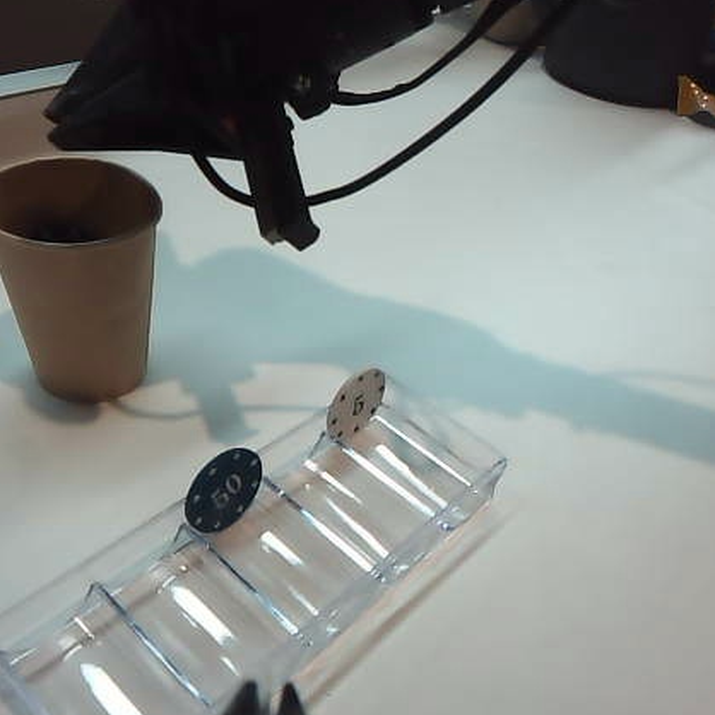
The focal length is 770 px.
1. If this photo were rotated a quarter turn clockwise, would the cup end up below or above the blue chip seen at (x=221, y=491)?
above
2. Looking from the camera, should the label 'the cup is on the left of the blue chip seen at (x=221, y=491)' be rejected?
no
3. Taking the top-left corner as the origin, which would have the minimum y pixel coordinate, the blue chip seen at (x=221, y=491) or the cup?
the cup
